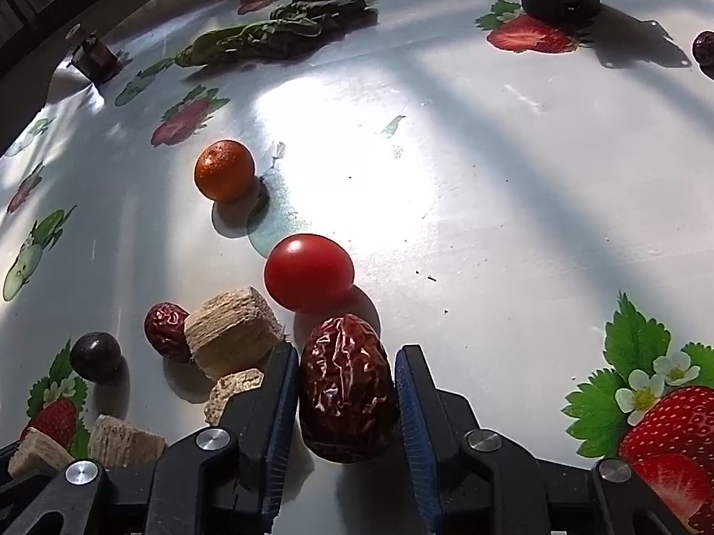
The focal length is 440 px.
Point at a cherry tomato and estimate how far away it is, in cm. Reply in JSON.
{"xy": [306, 268], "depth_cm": 15.2}
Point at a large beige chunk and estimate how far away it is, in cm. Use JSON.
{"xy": [235, 327], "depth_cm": 14.8}
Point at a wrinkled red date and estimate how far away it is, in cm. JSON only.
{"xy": [346, 408], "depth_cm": 10.7}
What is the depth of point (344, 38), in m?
0.315
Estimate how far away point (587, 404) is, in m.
0.109
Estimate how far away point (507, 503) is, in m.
0.060
